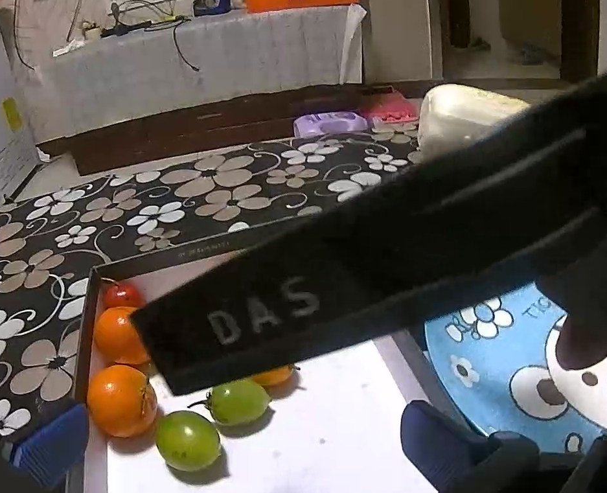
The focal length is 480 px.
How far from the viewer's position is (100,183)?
55.5 cm

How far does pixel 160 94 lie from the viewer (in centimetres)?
169.5

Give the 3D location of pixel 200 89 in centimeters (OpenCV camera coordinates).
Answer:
(-36.8, -58.8, 170.9)

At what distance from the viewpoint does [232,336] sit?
84 mm

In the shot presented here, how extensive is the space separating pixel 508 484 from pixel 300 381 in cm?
20.3

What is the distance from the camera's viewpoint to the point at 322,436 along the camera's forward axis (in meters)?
0.236

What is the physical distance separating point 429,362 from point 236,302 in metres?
0.166

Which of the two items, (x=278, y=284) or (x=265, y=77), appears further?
(x=265, y=77)

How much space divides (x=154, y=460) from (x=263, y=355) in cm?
18.7

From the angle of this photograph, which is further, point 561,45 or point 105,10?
point 561,45

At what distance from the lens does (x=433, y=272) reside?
0.066 m

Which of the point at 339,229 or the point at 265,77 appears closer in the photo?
the point at 339,229

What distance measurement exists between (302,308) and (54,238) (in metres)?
0.456

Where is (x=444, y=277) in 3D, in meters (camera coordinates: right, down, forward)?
(0.020, 0.004, 0.066)

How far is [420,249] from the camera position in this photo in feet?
0.217

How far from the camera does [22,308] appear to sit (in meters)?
0.361

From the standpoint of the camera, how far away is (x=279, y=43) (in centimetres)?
165.1

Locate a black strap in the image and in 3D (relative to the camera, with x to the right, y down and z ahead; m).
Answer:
(377, 275), at (0.011, 0.004, 0.071)
